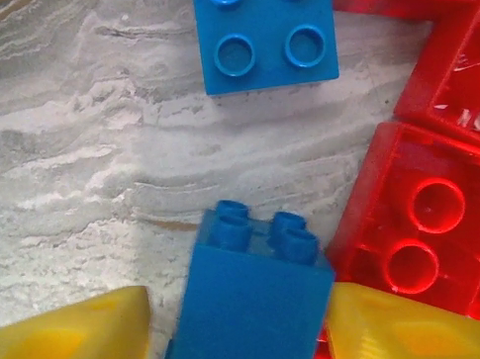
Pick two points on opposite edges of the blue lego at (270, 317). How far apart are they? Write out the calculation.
Physical span ≈ 2.8 cm
Endpoints: (184, 295), (320, 330)
Span in the image = √((320 − 184)² + (330 − 295)²) = 140 px
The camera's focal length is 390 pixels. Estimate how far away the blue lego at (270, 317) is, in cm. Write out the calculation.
Distance = focal length × physical span / span in the image = 390 × 2.8 / 140 = 7.8 cm
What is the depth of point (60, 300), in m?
0.118
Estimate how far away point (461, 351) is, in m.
0.065
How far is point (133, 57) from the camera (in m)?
0.109
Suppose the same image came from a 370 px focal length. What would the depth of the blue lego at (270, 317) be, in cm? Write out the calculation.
Distance = focal length × physical span / span in the image = 370 × 2.8 / 140 = 7.4 cm
